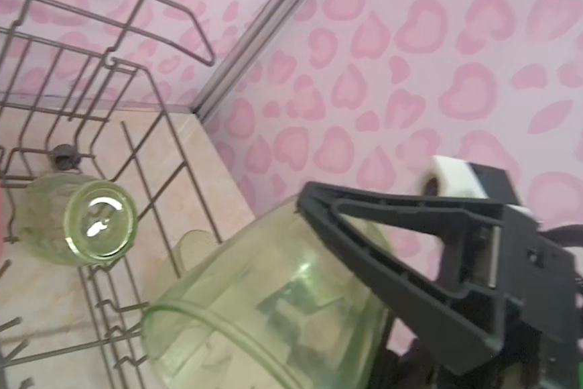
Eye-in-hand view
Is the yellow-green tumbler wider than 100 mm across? No
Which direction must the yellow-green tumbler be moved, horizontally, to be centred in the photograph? right
